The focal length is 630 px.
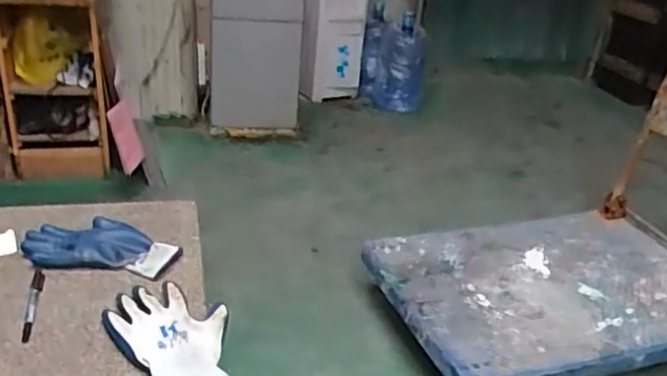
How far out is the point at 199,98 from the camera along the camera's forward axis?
2.567 m

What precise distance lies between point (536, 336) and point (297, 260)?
2.386ft

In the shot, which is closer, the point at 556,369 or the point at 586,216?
the point at 556,369

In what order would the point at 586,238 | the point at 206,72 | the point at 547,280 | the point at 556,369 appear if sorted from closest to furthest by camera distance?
the point at 556,369 → the point at 547,280 → the point at 586,238 → the point at 206,72

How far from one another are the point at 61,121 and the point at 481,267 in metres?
1.419

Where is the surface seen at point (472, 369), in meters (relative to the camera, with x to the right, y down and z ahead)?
(0.287, 0.376, 1.310)

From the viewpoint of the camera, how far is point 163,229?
1021mm

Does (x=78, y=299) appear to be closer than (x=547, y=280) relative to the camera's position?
Yes

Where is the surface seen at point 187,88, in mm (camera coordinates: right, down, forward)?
(-589, -402, 2556)

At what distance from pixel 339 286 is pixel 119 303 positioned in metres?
1.004

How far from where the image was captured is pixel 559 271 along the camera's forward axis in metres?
1.669

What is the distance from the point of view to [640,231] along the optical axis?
1.914 m

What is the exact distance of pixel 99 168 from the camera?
216.0 centimetres

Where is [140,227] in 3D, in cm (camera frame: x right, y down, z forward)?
(-31.1, 6.3, 101.9)

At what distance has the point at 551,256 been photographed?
1800mm

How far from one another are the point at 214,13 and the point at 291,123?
0.523 meters

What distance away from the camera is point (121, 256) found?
2.956 ft

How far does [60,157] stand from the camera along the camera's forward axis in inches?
83.31

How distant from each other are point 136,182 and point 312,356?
0.979 meters

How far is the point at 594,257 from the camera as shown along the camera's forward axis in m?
1.768

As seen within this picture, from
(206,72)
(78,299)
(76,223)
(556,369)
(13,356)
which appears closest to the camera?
(13,356)

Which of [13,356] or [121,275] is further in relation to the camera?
[121,275]

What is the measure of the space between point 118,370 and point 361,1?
2.378 meters
